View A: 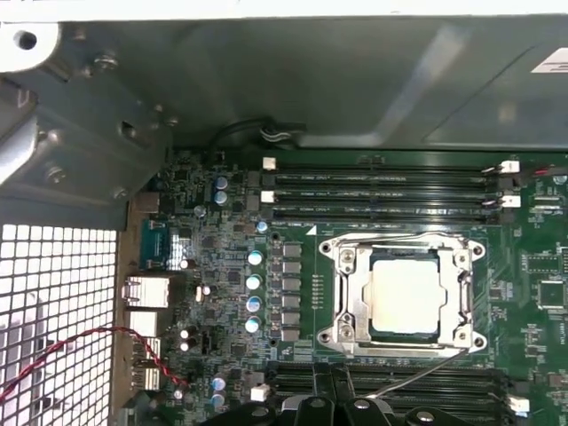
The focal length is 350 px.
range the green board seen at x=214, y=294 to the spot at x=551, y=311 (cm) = 20.8
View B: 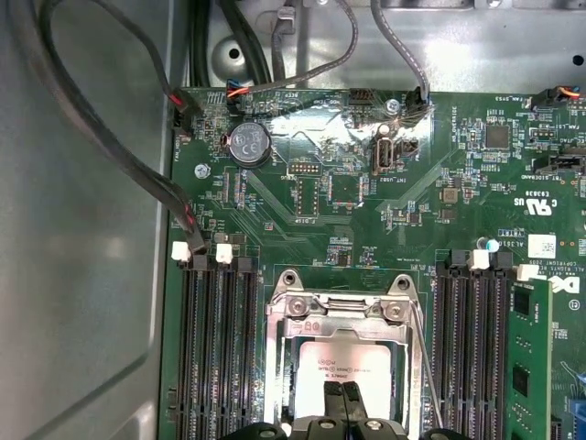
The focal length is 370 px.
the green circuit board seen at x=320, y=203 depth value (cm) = 18.1
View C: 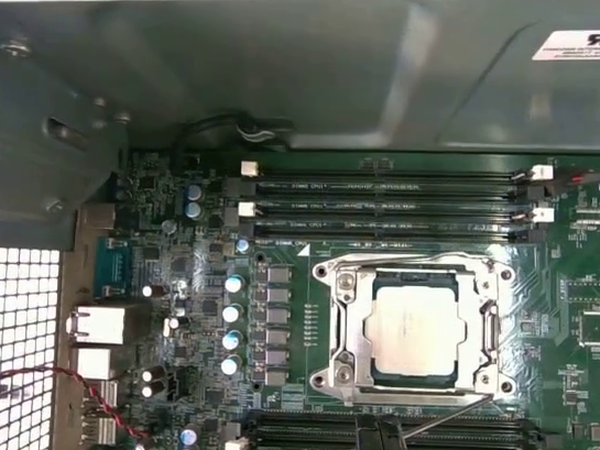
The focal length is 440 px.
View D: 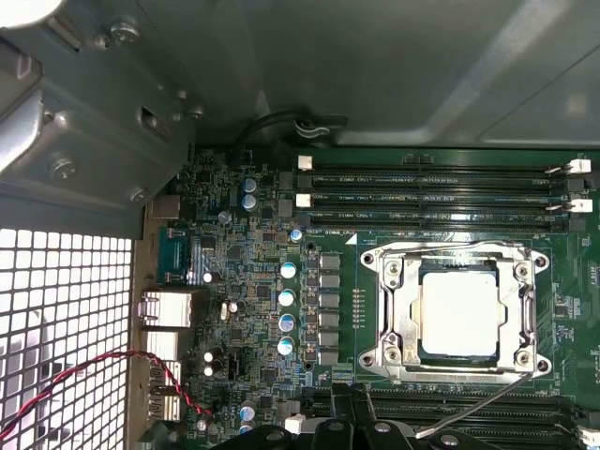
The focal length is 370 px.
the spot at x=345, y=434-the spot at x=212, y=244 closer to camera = spot at x=345, y=434
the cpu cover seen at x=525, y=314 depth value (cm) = 19.5
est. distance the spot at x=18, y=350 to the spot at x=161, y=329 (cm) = 7.3
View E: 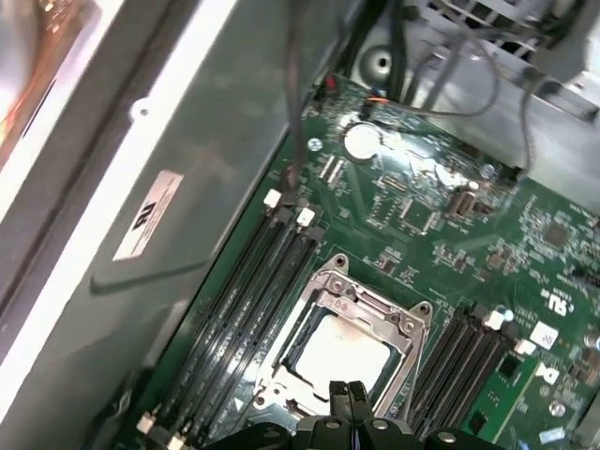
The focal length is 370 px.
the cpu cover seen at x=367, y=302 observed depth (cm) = 20.9
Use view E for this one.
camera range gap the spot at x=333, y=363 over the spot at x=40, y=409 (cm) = 8.9
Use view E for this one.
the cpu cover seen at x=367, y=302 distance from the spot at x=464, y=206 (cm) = 7.4
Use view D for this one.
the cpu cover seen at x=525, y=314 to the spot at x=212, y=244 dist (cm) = 17.3
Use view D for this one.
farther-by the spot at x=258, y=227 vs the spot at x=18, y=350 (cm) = 9.7
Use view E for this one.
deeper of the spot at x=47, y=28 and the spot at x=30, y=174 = spot at x=47, y=28
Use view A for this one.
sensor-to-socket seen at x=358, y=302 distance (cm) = 21.3
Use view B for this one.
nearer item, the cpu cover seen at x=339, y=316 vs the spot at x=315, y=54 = cpu cover seen at x=339, y=316
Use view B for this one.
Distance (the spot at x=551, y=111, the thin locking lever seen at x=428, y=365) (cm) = 13.8
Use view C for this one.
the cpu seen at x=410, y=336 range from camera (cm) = 21.1
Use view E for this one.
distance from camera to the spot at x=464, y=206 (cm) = 20.3
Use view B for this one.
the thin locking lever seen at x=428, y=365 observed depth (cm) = 17.2
